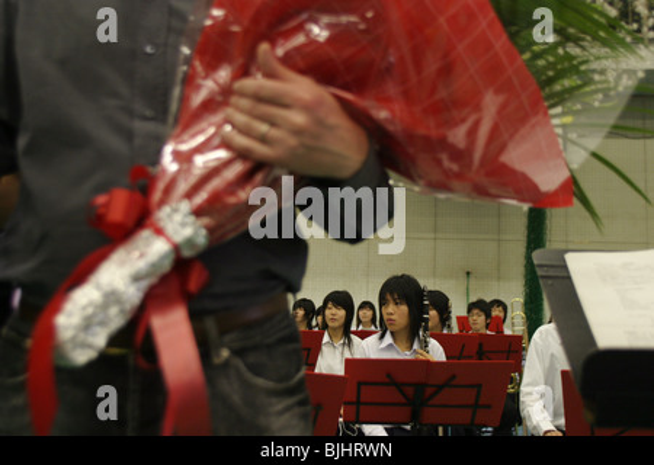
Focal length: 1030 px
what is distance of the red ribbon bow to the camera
1200 millimetres.

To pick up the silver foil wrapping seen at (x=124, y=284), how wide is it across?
63 millimetres.

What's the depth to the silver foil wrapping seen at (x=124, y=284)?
1162 millimetres.

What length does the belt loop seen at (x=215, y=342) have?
59 millimetres.

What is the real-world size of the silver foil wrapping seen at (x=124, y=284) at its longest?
228 millimetres.

